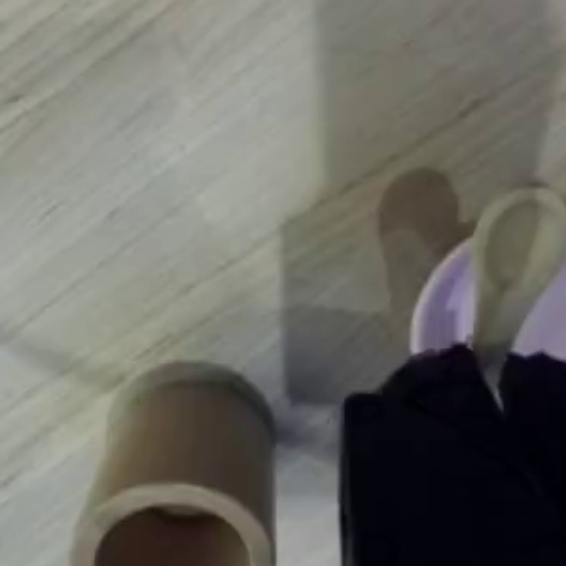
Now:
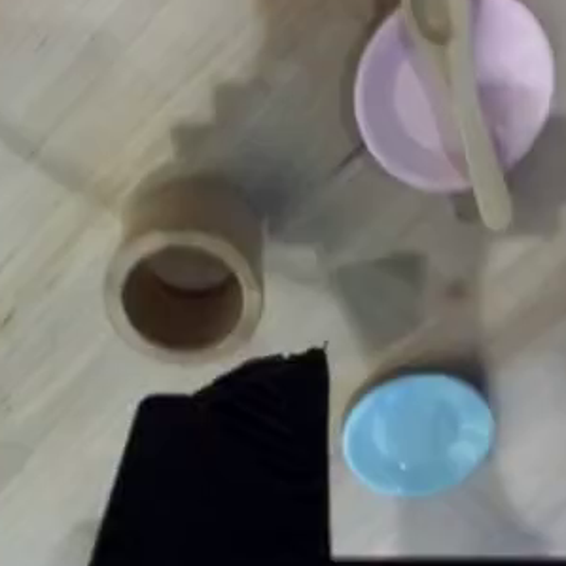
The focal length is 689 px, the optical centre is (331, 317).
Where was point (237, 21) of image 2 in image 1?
[288, 219]
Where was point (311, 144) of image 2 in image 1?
[350, 361]
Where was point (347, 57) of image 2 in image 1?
[408, 273]
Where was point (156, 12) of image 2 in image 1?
[193, 197]
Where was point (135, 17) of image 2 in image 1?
[167, 200]
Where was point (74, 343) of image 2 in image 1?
[20, 552]
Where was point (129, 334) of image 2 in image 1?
out of view
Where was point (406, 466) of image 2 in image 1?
out of view
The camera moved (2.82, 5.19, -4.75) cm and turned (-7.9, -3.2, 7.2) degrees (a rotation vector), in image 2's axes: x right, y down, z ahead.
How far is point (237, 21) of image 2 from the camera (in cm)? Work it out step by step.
Match in image 1: (288, 219)
Lens distortion: small
Without the rotation = (288, 219) rotated by (7.9, 3.2, -7.2) degrees = (307, 124)
Shift in y = 124 - 21 = 103 px
Pixels from centre = 124 - 317 = -193 px
Depth = (focal length * move down - pixels from centre * move ahead) / shift = (689 * 5.19 - (-193) * (-4.75)) / 103 = (3575.91 - 916.75) / 103 = 2659.16 / 103 = 25.8 cm
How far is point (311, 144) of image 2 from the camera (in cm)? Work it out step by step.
Match in image 1: (350, 361)
Lens distortion: small
Without the rotation = (350, 361) rotated by (7.9, 3.2, -7.2) degrees = (388, 261)
Shift in y = 261 - 144 = 117 px
Pixels from centre = 261 - 317 = -56 px
Depth = (focal length * move down - pixels from centre * move ahead) / shift = (689 * 5.19 - (-56) * (-4.75)) / 117 = (3575.91 - 266) / 117 = 3309.91 / 117 = 28.3 cm
